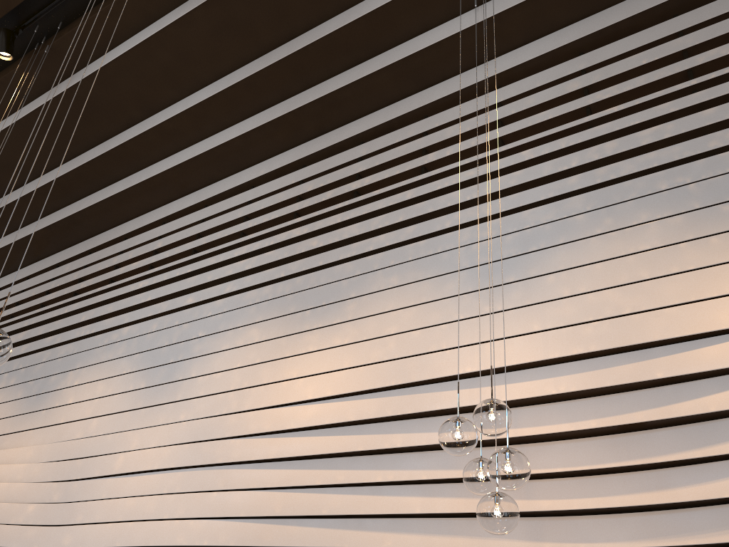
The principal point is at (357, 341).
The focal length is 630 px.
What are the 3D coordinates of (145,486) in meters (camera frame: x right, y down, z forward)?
(-1.54, 1.06, 4.58)

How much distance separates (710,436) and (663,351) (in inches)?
17.5

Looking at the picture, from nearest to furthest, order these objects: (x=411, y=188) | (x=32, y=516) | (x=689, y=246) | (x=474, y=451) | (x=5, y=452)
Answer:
(x=689, y=246)
(x=474, y=451)
(x=411, y=188)
(x=32, y=516)
(x=5, y=452)

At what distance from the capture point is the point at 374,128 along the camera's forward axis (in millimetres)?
5081

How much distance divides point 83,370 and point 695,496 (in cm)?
495

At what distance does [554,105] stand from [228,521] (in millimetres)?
3554

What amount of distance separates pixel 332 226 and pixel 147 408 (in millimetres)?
2043

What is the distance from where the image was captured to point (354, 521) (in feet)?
12.4

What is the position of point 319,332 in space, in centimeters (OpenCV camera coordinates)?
(-26, -6, 433)

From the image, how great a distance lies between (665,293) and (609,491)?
1.03 m

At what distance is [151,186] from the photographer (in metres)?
6.21

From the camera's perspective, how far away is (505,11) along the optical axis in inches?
169

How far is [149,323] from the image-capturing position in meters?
5.49

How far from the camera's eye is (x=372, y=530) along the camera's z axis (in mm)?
3702

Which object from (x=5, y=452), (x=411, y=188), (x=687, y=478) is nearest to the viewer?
(x=687, y=478)

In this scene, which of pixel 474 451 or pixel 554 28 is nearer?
pixel 474 451

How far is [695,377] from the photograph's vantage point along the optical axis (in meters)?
3.00

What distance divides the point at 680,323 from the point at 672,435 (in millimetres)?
543

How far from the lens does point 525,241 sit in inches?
148

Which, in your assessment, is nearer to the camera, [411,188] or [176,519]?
[176,519]

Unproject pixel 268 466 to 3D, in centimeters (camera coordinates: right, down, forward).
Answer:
(-58, 82, 413)

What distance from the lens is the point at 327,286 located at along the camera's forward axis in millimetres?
4490

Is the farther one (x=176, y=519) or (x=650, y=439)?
(x=176, y=519)
